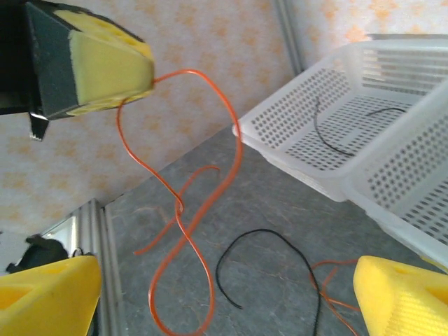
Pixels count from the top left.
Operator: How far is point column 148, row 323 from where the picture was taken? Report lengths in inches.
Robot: 16.3
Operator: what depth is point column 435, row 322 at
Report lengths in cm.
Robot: 6.0
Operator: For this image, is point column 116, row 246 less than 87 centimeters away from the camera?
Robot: Yes.
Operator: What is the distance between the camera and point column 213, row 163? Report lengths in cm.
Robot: 65.3
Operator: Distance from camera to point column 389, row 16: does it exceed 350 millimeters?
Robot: Yes.
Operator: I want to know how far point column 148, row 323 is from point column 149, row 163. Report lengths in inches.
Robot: 18.3
